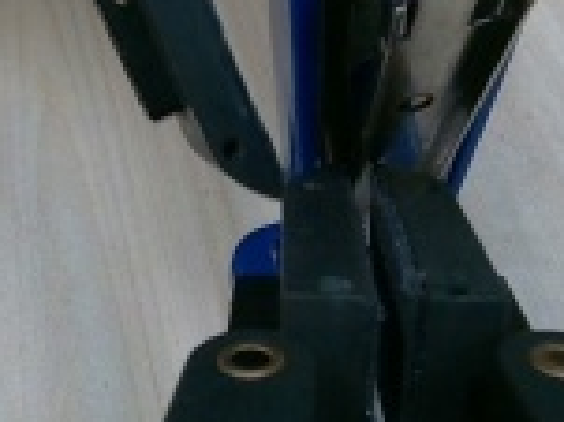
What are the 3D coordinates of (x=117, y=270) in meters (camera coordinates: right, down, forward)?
(-0.039, 0.014, 0.194)

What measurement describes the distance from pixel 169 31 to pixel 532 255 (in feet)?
0.354

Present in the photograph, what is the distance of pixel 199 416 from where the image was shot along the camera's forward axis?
6.3 cm

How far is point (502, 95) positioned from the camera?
0.209 meters

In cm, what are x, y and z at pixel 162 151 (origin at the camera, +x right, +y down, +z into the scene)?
(-3.0, -1.5, 20.6)

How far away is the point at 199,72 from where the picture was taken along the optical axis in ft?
0.423

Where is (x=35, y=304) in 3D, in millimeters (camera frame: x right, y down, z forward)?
(-57, 22, 191)

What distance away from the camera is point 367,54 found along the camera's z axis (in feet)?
0.284

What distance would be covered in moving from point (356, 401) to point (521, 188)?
134mm

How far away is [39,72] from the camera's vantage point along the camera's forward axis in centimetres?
21.7

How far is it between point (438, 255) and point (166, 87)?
67mm

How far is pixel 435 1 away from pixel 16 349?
0.144m

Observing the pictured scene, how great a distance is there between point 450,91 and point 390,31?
0.047 ft

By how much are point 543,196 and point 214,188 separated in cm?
8.0

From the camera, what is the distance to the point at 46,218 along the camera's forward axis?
0.656 feet

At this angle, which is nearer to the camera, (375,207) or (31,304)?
(375,207)

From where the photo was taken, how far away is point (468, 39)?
0.267 feet

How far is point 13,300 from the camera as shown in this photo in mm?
192

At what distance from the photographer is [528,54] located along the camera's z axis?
21.4cm
